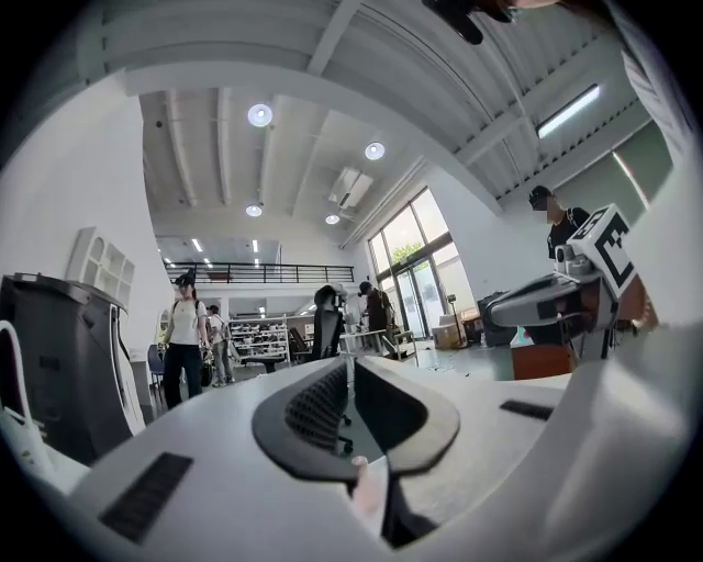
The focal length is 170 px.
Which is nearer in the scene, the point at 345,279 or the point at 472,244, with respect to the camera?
the point at 472,244

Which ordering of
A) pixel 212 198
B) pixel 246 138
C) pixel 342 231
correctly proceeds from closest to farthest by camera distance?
pixel 246 138 → pixel 212 198 → pixel 342 231

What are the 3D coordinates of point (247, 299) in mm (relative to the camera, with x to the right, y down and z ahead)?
(-3501, 705, 5124)

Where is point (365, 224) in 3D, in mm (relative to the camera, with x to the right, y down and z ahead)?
(600, -2159, 6386)

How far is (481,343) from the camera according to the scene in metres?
2.69

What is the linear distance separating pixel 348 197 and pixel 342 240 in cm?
300.8

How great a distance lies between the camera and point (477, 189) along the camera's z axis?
2.00 meters

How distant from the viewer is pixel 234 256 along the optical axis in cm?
609.2

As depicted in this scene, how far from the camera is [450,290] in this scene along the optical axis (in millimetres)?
4166

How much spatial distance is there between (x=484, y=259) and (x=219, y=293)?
24.163ft

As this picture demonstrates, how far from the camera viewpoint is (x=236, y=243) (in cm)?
563.4

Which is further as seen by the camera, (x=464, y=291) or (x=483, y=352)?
(x=464, y=291)

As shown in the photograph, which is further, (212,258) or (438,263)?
(212,258)

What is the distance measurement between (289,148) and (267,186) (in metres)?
1.59

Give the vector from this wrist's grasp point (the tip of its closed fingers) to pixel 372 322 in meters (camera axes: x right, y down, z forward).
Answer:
(0.338, 0.611, 2.346)

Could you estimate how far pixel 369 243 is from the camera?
7111 mm

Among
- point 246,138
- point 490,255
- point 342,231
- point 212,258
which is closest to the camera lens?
point 490,255

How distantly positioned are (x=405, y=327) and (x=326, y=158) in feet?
20.30

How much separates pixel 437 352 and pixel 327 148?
20.454ft

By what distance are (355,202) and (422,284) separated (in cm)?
373.7

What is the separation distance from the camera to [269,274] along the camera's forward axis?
5732 mm

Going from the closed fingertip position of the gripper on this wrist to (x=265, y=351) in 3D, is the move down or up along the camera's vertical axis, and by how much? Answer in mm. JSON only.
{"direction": "down", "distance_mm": 2457}

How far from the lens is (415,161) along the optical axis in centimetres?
411.0

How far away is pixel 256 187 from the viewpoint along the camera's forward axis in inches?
196.91

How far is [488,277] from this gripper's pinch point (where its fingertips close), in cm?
421.7

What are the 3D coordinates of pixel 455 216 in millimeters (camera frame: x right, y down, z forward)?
(2682, -1582, 3673)

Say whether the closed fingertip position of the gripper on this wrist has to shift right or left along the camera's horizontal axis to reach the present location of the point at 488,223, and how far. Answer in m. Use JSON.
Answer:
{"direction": "right", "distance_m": 3.078}
